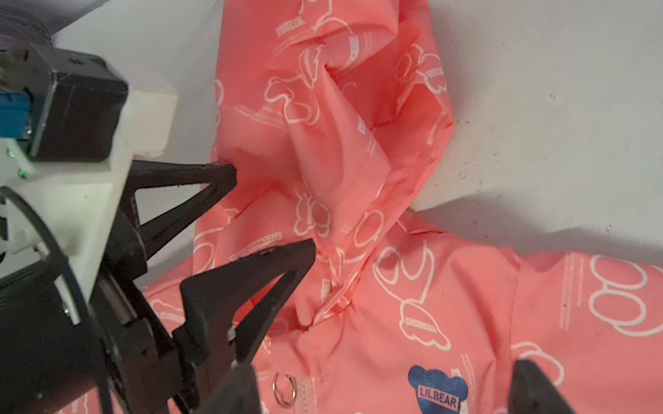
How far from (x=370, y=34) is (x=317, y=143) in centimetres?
7.1

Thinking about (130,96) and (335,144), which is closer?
(130,96)

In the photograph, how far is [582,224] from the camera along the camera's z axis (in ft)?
0.883

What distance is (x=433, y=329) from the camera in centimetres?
29.1

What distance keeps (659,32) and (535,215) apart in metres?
0.124

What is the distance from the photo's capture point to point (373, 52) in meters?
0.290

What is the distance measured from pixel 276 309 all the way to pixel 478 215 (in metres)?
0.133

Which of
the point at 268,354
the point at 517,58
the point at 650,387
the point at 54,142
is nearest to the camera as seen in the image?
the point at 54,142

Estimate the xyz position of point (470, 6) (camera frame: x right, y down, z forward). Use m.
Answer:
(0.098, -0.131, 0.315)

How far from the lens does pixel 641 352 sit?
24.5 cm

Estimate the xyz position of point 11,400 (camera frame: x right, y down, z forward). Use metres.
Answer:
(-0.126, 0.069, 0.221)

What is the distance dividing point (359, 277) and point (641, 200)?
0.559ft

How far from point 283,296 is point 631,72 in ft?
0.755

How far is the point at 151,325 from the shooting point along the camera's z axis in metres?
0.230

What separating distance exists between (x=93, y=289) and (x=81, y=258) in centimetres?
1.5

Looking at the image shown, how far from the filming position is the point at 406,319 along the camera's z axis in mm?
301

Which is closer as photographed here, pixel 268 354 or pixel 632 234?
pixel 632 234

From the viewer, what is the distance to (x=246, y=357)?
0.815 ft

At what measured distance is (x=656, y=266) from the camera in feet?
0.804

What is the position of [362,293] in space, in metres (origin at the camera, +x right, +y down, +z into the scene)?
(0.021, 0.049, 0.318)

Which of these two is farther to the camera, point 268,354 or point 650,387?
point 268,354

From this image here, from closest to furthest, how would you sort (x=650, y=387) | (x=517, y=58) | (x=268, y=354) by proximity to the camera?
(x=650, y=387)
(x=517, y=58)
(x=268, y=354)

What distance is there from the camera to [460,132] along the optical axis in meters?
0.310
